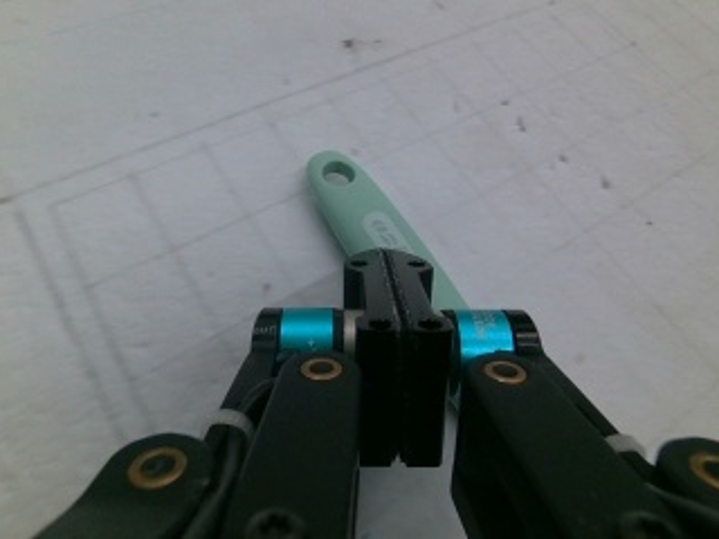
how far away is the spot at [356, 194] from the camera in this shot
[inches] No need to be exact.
4

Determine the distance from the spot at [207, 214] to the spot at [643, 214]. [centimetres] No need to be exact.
12

